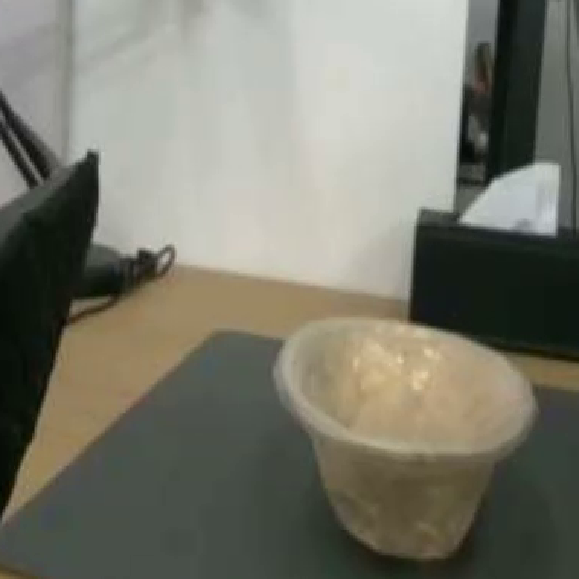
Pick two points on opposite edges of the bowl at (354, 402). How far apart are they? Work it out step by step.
Real size ≈ 13.6 cm
Edge pixels: (278, 357), (489, 483)
Apparent size = √((489 − 278)² + (483 − 357)²) = 246 px
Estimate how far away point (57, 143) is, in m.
1.022
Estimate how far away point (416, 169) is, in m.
0.947
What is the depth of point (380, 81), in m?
0.950
